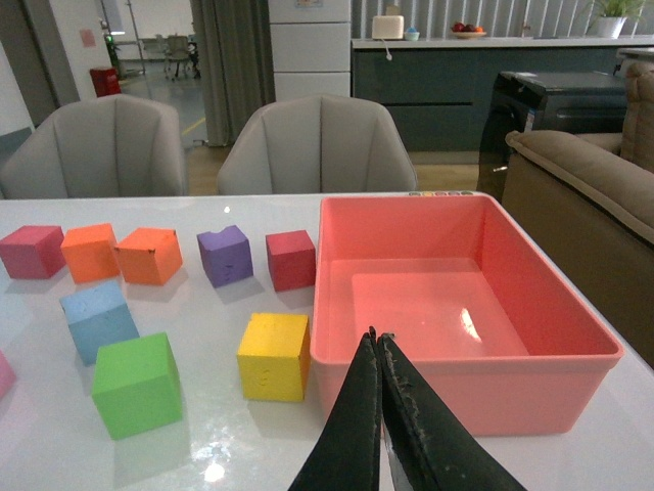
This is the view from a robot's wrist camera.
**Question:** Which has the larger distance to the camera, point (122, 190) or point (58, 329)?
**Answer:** Point (122, 190) is more distant.

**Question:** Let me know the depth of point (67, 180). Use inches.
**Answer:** It's roughly 42.4 inches from the lens.

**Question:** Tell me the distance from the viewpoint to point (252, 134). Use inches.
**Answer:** Approximately 39.3 inches.

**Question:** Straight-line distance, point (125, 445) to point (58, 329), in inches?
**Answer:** Just about 8.7 inches.

